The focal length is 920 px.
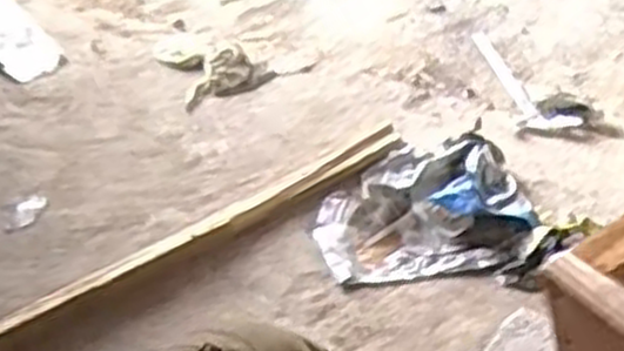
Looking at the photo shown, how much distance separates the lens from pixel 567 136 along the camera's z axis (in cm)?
144.0

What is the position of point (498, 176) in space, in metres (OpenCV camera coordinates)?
(0.267, 0.002, 1.299)

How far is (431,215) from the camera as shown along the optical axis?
50.30 inches

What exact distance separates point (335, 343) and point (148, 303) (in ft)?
0.80

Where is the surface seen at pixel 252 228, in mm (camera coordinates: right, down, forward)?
(-81, 73, 1304)

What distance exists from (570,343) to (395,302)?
0.77 metres

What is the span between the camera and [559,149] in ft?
4.66

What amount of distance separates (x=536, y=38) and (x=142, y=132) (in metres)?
0.74

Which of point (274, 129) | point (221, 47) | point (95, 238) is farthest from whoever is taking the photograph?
point (221, 47)

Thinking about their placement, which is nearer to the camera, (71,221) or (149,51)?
(71,221)

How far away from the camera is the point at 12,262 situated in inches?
51.93

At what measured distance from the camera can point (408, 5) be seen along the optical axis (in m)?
1.85

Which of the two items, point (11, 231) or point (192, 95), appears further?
point (192, 95)

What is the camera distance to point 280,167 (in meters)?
1.42

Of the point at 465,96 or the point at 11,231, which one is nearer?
the point at 11,231

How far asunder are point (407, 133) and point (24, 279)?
0.59 meters

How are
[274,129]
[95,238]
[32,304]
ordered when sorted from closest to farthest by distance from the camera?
[32,304]
[95,238]
[274,129]

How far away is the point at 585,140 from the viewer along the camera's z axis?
1.43m

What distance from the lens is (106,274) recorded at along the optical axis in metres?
1.24

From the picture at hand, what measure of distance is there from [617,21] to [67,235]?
1073 millimetres

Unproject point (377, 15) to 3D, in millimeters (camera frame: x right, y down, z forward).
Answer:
(130, -314, 1813)

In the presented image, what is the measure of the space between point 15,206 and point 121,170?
156 millimetres

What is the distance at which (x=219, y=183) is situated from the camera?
140.1 centimetres
